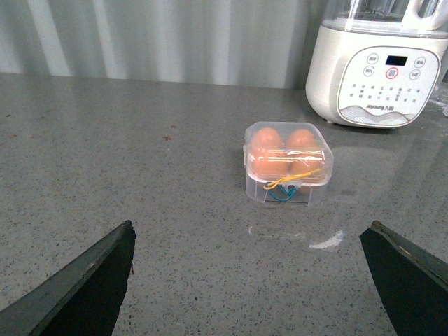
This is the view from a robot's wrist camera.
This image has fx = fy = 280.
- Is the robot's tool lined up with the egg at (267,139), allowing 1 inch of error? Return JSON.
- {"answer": false}
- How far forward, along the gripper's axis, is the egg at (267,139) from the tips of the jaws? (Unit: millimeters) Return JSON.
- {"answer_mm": 244}
